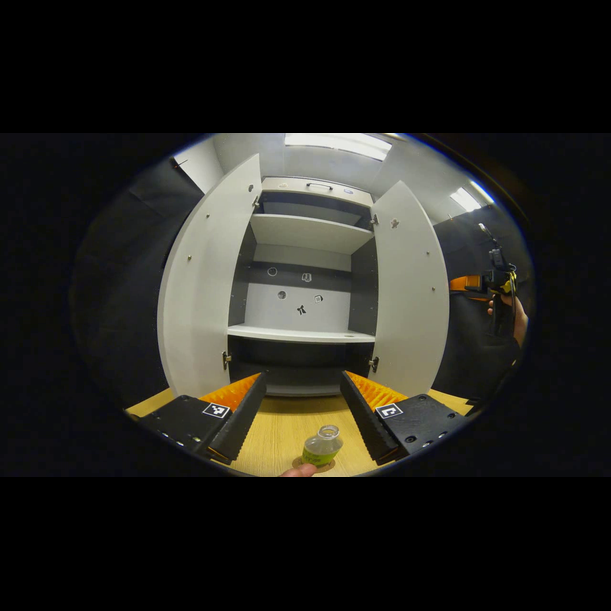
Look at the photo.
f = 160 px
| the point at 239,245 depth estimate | 0.377 m |
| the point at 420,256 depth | 0.266 m |
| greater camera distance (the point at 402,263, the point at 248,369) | the point at 248,369 |
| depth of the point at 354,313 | 0.627 m |
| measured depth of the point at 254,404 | 0.100 m |
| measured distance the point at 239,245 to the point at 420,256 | 0.476 m |
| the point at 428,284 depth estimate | 0.246 m |
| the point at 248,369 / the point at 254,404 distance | 0.462 m |
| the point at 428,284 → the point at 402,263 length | 0.119 m |
